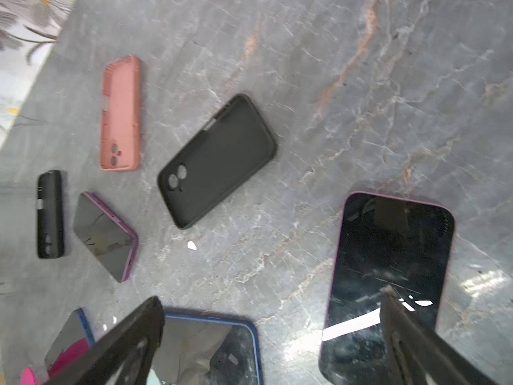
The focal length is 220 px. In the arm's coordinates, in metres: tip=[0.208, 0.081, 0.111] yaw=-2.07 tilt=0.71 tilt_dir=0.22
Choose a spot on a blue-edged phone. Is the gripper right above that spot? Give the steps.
Blue-edged phone: at (207, 350)
Where the gripper would land: (327, 252)
Error right in the picture ≈ -0.129 m
Error up in the picture ≈ -0.112 m
Picture right, in the arm's axes = (cos(yaw), sin(yaw)) = (cos(-2.07), sin(-2.07)) = (-0.479, -0.878)
Picture up, in the arm's axes = (-sin(yaw), cos(yaw)) = (0.878, -0.479)
Move = error right × picture right + error up × picture up = -0.129 × (-0.479, -0.878) + (-0.112) × (0.878, -0.479) = (-0.037, 0.167) m
Goal = tip + move = (0.208, 0.081) + (-0.037, 0.167) = (0.171, 0.248) m
Length of the move = √((-0.037)² + 0.167²) = 0.171 m
Lined up (within 0.02 m)? 0.171 ≥ 0.02, so no
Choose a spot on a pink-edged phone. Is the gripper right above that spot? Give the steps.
Pink-edged phone: at (390, 280)
Where the gripper would land: (327, 252)
Error right in the picture ≈ 0.047 m
Error up in the picture ≈ -0.012 m
Picture right, in the arm's axes = (cos(yaw), sin(yaw)) = (cos(-2.07), sin(-2.07)) = (-0.479, -0.878)
Picture up, in the arm's axes = (-sin(yaw), cos(yaw)) = (0.878, -0.479)
Move = error right × picture right + error up × picture up = 0.047 × (-0.479, -0.878) + (-0.012) × (0.878, -0.479) = (-0.033, -0.036) m
Goal = tip + move = (0.208, 0.081) + (-0.033, -0.036) = (0.175, 0.045) m
Length of the move = √((-0.033)² + (-0.036)²) = 0.049 m
Lined up (within 0.02 m)? 0.049 ≥ 0.02, so no
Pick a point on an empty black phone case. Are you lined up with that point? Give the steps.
Empty black phone case: at (217, 159)
Where the gripper would land: (327, 252)
Error right in the picture ≈ -0.117 m
Error up in the picture ≈ 0.082 m
Picture right, in the arm's axes = (cos(yaw), sin(yaw)) = (cos(-2.07), sin(-2.07)) = (-0.479, -0.878)
Picture up, in the arm's axes = (-sin(yaw), cos(yaw)) = (0.878, -0.479)
Move = error right × picture right + error up × picture up = -0.117 × (-0.479, -0.878) + 0.082 × (0.878, -0.479) = (0.128, 0.063) m
Goal = tip + move = (0.208, 0.081) + (0.128, 0.063) = (0.336, 0.144) m
Length of the move = √(0.128² + 0.063²) = 0.143 m
Lined up (within 0.02 m)? 0.143 ≥ 0.02, so no
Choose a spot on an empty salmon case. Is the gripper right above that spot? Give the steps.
Empty salmon case: at (121, 113)
Where the gripper would land: (327, 252)
Error right in the picture ≈ -0.292 m
Error up in the picture ≈ 0.157 m
Picture right, in the arm's axes = (cos(yaw), sin(yaw)) = (cos(-2.07), sin(-2.07)) = (-0.479, -0.878)
Picture up, in the arm's axes = (-sin(yaw), cos(yaw)) = (0.878, -0.479)
Move = error right × picture right + error up × picture up = -0.292 × (-0.479, -0.878) + 0.157 × (0.878, -0.479) = (0.278, 0.181) m
Goal = tip + move = (0.208, 0.081) + (0.278, 0.181) = (0.486, 0.262) m
Length of the move = √(0.278² + 0.181²) = 0.332 m
Lined up (within 0.02 m)? 0.332 ≥ 0.02, so no
